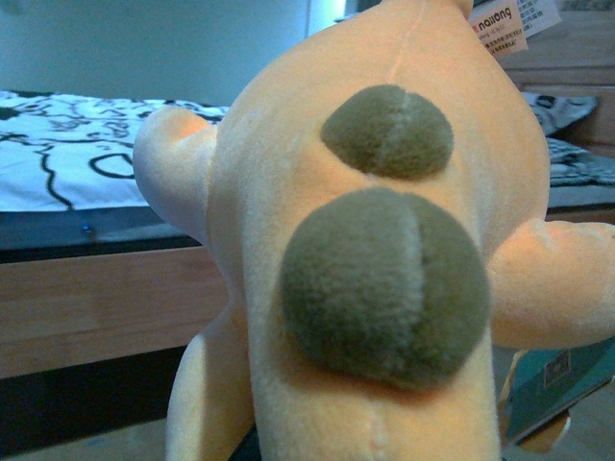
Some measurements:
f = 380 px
Operator: Of the surface at [532, 129] and the surface at [423, 273], which lies nearer to the camera? Tell me briefly.
Robot: The surface at [423, 273].
Operator: Is the camera closer to the surface at [562, 257] than to the surface at [267, 212]?
Robot: No
Operator: What's the camera depth reading for the surface at [320, 356] (millimeters)? Tell me briefly.
Robot: It's 57 millimetres away.
Operator: how far between the surface at [193, 180] and the surface at [423, 273]
Give it in millimeters. Tell me briefly.
Robot: About 81 millimetres.
Operator: How far does the camera sit from the surface at [193, 180] (millimeters)? Tell me briefly.
Robot: 115 millimetres or so.
Operator: How far from the camera would you say the surface at [360, 68] is (millimeters)? Tell me briefly.
Robot: About 95 millimetres from the camera.
